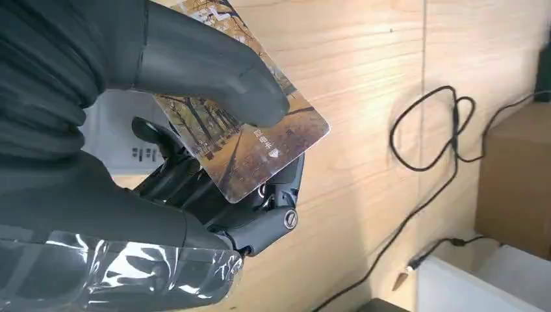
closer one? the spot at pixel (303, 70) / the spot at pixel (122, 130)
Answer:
the spot at pixel (122, 130)
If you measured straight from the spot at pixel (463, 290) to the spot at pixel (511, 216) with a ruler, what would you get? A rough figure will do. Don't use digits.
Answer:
twenty centimetres
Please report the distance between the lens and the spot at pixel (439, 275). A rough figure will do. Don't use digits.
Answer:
forty-three centimetres
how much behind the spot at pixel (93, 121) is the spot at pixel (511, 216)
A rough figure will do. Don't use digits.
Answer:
thirty-two centimetres
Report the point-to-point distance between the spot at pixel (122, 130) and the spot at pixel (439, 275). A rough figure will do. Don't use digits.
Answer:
forty-eight centimetres
